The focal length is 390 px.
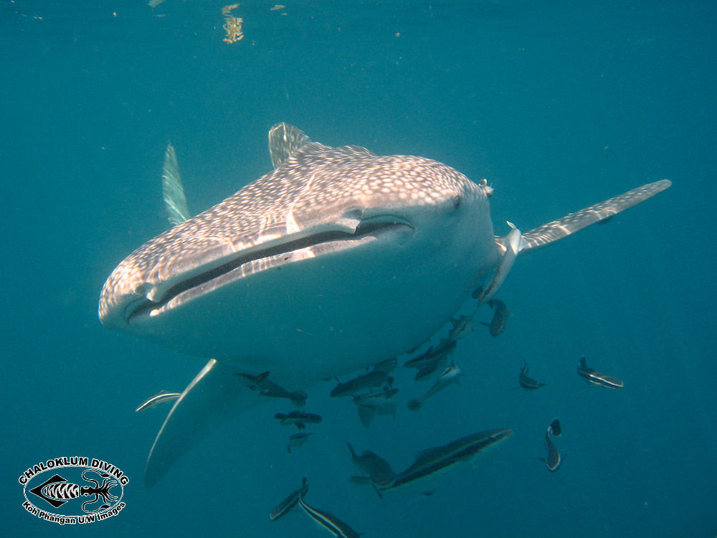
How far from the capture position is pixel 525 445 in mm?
14984

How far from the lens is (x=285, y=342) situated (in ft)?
10.2

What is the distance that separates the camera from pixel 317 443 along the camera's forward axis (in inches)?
544

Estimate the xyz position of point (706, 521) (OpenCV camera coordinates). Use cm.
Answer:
(1379, 998, 1548)

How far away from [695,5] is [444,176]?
31831mm

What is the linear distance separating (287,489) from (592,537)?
10.9m

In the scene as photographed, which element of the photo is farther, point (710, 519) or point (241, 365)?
point (710, 519)

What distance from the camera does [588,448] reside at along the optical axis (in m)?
16.1

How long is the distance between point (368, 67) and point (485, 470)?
137 feet

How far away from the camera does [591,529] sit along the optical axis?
1400 centimetres

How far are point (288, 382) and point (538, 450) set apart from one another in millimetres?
14337

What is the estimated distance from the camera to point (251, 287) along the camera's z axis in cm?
212

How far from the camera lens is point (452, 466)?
424 cm

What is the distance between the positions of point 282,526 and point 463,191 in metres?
15.4

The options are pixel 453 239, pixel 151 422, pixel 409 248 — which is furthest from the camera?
pixel 151 422

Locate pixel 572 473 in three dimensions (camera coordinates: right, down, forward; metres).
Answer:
(8.46, 8.06, 15.45)

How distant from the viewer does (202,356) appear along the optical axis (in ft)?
10.6

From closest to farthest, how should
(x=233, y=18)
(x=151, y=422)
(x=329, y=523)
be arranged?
(x=329, y=523) < (x=151, y=422) < (x=233, y=18)

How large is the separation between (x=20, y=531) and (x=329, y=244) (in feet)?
76.6

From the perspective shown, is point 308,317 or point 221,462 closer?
point 308,317

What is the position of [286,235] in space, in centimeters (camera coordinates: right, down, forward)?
(-37, -17, 199)

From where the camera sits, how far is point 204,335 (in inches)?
104

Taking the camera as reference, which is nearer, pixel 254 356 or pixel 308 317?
pixel 308 317
